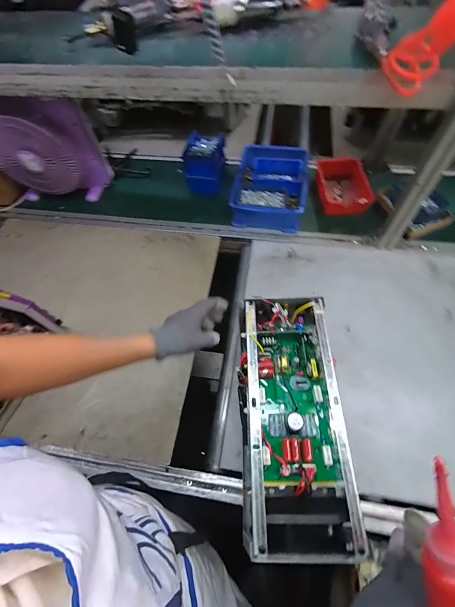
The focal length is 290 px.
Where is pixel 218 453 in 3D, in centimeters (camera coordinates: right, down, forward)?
(-1.8, 30.7, 59.1)

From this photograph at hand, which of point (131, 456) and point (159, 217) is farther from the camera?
point (159, 217)

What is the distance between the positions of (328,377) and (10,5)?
117.7 centimetres

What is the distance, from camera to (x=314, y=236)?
2.771 ft

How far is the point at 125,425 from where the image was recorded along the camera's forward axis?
615 millimetres

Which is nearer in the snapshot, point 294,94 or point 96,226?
point 294,94

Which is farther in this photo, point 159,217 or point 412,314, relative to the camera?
point 159,217

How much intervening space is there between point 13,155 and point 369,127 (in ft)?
3.77

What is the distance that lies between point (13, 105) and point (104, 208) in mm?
325

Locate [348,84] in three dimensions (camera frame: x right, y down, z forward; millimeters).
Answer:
(223, -404, 533)

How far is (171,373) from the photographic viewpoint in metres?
0.66

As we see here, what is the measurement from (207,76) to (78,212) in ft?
1.97

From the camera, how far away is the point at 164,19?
0.65 metres

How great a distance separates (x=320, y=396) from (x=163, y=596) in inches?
11.48

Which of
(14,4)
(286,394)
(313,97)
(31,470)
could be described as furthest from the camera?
(14,4)

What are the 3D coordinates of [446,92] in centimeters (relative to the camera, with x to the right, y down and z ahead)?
(40.7, -39.1, 53.6)

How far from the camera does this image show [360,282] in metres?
0.77

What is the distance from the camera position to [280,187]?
87.5 centimetres

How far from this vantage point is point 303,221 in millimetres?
1000

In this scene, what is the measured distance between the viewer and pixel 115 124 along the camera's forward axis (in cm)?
116.7

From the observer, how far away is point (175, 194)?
97.7 cm

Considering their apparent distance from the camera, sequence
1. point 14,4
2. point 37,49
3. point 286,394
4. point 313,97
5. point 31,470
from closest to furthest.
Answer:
1. point 31,470
2. point 286,394
3. point 313,97
4. point 37,49
5. point 14,4

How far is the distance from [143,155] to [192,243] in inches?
19.76
